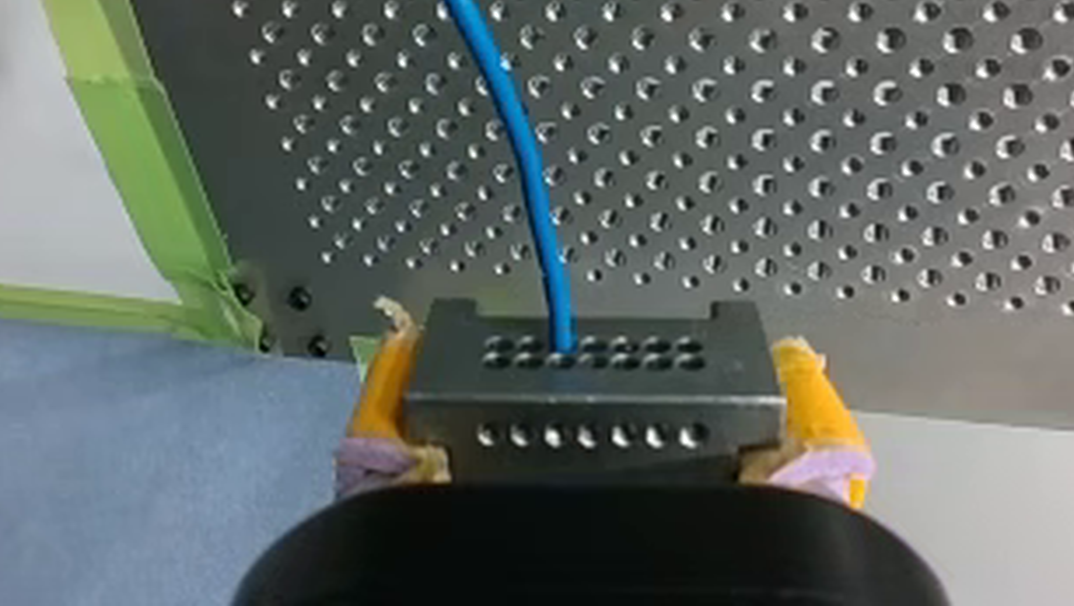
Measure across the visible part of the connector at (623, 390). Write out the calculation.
Real size ~ 4.0 cm
Edges: (411, 388), (778, 393)
Size in pixels = sqrt((778 - 411)**2 + (393 - 388)**2) = 367 px
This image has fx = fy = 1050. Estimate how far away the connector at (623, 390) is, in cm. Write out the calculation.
Distance = focal length * real size / size in pixels = 1050 * 4.0 / 367 = 11.4 cm
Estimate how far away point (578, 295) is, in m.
0.443
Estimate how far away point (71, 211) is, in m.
0.487
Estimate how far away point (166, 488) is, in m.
0.633
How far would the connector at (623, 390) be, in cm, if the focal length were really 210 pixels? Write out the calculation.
Distance = focal length * real size / size in pixels = 210 * 4.0 / 367 = 2.3 cm
